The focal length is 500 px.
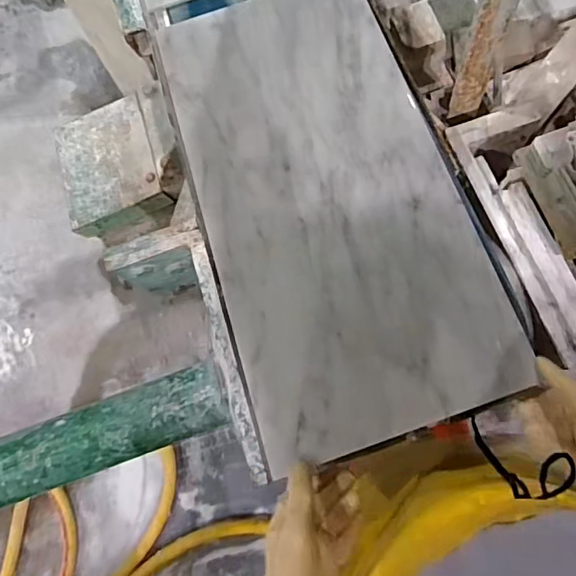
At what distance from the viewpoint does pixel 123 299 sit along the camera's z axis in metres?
1.408

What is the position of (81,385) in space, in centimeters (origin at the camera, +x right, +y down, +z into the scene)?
(-52.4, 23.0, 138.9)

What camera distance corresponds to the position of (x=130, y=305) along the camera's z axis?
1.409 m

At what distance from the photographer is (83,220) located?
1094 millimetres

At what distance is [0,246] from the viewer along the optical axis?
150.6cm

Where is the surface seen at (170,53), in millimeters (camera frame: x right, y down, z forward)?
(-168, -336, 677)

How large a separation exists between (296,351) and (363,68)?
0.379 metres

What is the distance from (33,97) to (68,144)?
0.623 metres

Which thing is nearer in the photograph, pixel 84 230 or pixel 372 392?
pixel 372 392

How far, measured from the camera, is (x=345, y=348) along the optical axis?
22.62 inches

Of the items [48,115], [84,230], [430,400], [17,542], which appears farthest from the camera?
[48,115]

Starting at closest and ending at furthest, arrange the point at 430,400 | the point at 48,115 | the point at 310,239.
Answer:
the point at 430,400 → the point at 310,239 → the point at 48,115

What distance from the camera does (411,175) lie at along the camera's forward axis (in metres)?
0.597

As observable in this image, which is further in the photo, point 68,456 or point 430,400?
point 68,456

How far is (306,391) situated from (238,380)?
9.7cm

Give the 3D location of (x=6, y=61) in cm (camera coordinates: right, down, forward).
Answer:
(-94.0, -76.3, 162.0)

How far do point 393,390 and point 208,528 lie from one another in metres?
0.893

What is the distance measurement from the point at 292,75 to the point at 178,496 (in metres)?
1.035

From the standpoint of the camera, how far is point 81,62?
1.585 meters

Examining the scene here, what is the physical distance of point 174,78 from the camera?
668 mm

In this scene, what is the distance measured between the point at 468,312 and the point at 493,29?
322 millimetres

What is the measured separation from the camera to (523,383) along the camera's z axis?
0.534 meters

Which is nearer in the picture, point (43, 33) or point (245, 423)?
point (245, 423)
